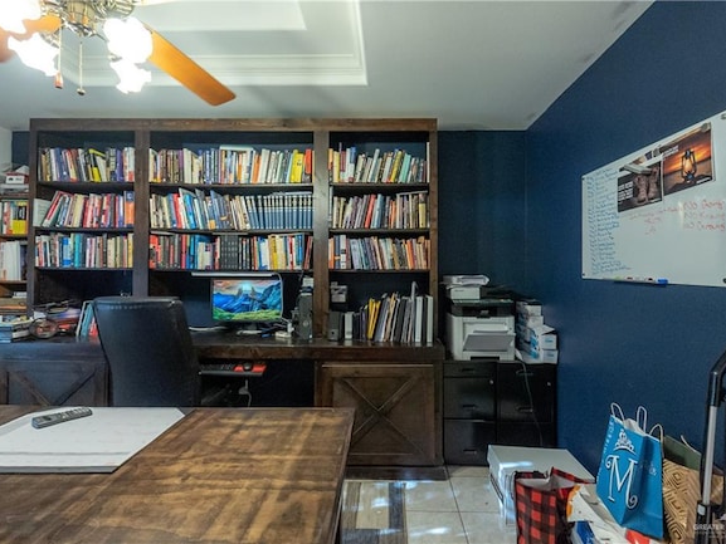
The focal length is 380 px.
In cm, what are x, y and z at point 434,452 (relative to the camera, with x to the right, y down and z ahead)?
(45, 113, 238)

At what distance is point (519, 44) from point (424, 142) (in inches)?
45.3

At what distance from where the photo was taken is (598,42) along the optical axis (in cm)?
183

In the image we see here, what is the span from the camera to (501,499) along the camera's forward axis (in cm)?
202

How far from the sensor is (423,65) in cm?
209

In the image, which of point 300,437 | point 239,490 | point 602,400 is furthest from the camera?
point 602,400

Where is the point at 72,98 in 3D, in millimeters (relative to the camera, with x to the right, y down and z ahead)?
(-1918, -1146, 2520)

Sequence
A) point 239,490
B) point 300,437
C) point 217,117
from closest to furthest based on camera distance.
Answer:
point 239,490 < point 300,437 < point 217,117

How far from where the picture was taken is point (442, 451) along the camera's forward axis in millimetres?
2454

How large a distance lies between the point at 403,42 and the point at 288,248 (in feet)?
4.87

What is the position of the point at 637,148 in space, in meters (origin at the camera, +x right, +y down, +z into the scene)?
(1.17, -0.53, 1.63)

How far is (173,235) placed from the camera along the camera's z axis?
2.77m

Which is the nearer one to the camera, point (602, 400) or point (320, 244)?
point (602, 400)

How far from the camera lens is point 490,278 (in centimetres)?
306

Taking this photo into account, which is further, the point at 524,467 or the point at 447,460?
the point at 447,460

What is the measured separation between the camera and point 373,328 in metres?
2.64

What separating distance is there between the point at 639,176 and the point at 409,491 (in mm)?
2008

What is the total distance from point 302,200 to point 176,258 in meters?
1.00

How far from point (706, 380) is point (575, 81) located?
1.72 meters

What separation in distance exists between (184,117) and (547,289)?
287 centimetres

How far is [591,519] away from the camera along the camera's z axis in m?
1.38

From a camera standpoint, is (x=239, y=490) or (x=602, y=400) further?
(x=602, y=400)

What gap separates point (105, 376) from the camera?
2.44m
